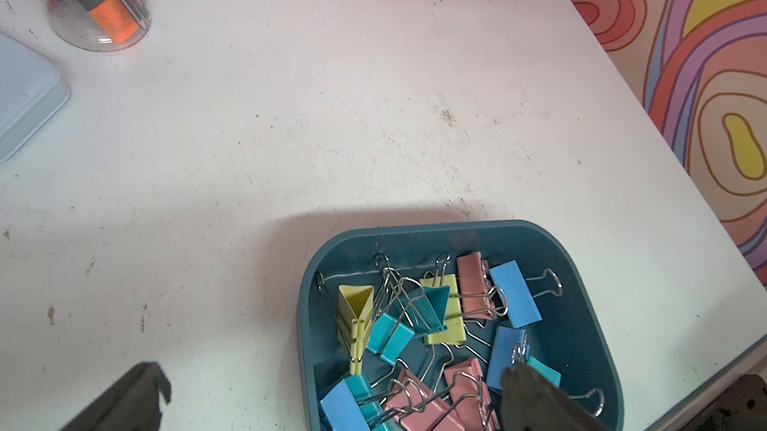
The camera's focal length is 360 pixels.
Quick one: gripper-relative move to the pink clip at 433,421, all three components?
7.7 cm to the right, 18.0 cm down, 10.1 cm forward
